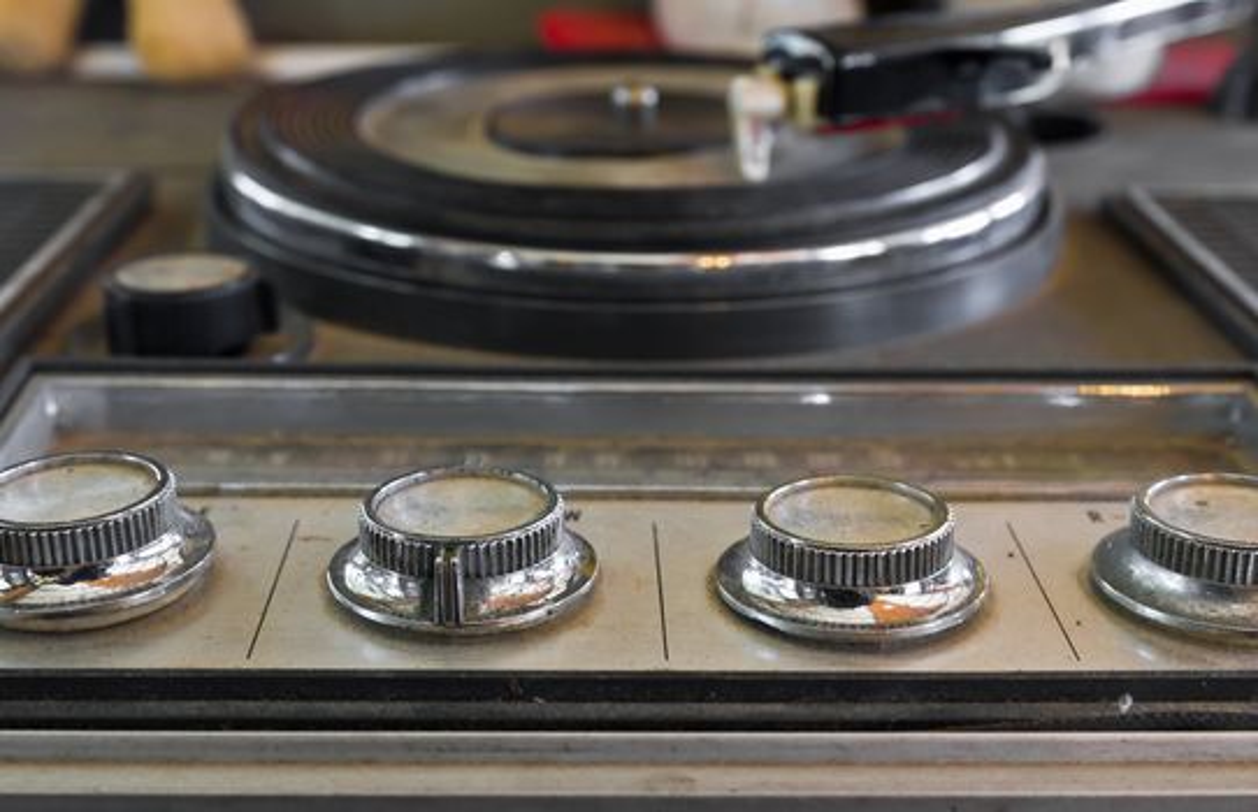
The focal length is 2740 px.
Seen from the camera, point (723,270) lies at a depth of 56.8 centimeters.
Seen from the camera, the round metal knob at (463,553) lies at a depth of 45.4 centimeters.
Seen from the camera, point (472,541) lies at a depth of 45.4 centimeters.
Seen from the camera, the small black knob at (186,307) lies at a depth of 55.7 centimeters.
Seen from the camera, point (49,599) lies at a depth of 45.7 centimeters.
Seen from the camera, point (333,557) lies at a depth of 48.0 centimeters.
The small black knob at (186,307) and the round metal knob at (463,553) sit about 12.8 centimeters from each other.
From point (333,557) to point (723,270) it is 12.6 centimeters.
